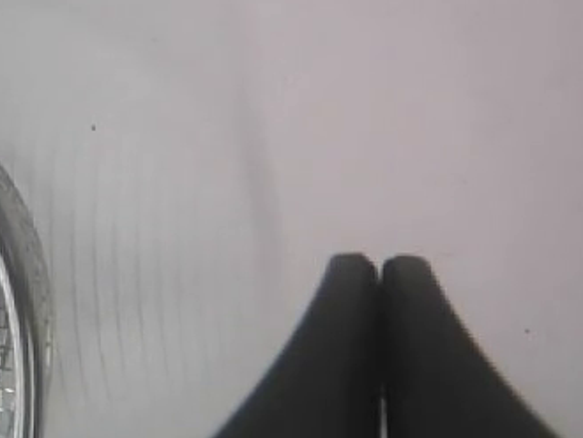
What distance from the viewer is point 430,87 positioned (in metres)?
0.240

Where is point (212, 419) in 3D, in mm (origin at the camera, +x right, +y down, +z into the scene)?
(-23, 60, 275)

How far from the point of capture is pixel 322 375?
3.48 inches

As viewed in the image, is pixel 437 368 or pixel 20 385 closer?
pixel 437 368

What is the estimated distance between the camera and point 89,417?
0.944 feet

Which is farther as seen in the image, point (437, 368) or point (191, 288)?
point (191, 288)

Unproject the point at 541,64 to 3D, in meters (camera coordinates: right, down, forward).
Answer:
(0.068, -0.042, 0.230)

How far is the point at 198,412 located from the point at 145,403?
0.017 m

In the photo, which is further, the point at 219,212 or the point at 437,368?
the point at 219,212

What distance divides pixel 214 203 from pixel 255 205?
0.013m

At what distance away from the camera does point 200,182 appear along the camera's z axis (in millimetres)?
265

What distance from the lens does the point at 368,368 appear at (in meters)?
0.092

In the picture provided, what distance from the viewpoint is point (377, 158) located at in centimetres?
24.8

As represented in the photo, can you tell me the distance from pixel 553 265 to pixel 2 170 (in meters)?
0.171

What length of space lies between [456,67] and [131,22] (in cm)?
10.0

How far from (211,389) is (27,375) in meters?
0.068

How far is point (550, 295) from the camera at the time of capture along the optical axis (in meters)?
0.239

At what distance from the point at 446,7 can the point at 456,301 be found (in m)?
0.083

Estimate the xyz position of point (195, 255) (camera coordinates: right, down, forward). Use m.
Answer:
(-0.029, 0.011, 0.269)

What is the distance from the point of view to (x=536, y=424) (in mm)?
79

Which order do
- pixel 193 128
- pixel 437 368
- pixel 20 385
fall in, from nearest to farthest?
pixel 437 368 < pixel 20 385 < pixel 193 128

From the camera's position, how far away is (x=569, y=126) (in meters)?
0.231

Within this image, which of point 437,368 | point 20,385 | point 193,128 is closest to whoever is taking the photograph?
point 437,368
